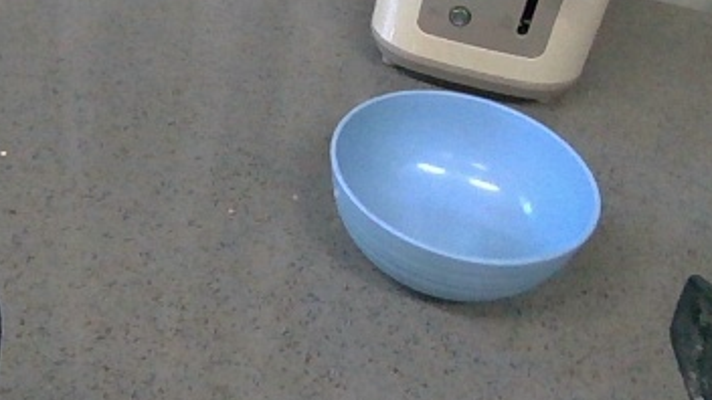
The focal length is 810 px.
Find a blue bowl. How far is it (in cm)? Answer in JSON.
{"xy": [462, 194], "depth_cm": 46.5}
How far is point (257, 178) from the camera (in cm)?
48.7
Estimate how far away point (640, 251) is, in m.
0.464
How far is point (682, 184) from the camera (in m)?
0.521
